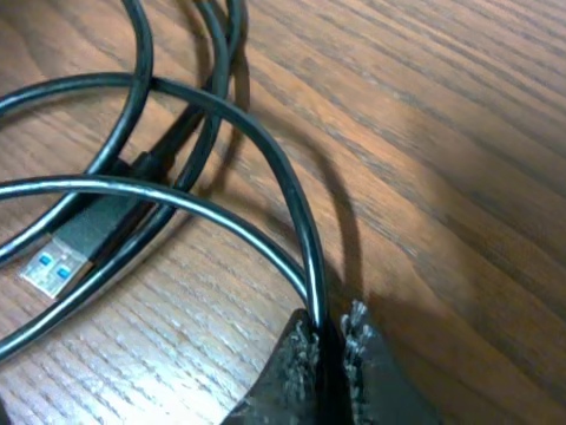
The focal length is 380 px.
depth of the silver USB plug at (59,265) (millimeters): 103
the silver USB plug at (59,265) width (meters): 0.015
